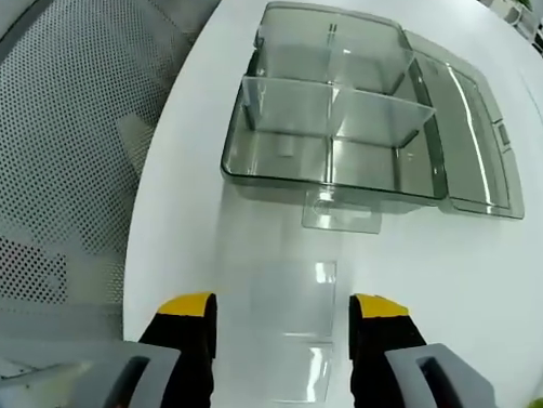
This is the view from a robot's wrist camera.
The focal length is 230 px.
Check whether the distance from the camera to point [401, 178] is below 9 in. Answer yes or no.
Yes.

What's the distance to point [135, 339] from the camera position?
About 5.0 in.

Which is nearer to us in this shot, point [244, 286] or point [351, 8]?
Point [244, 286].

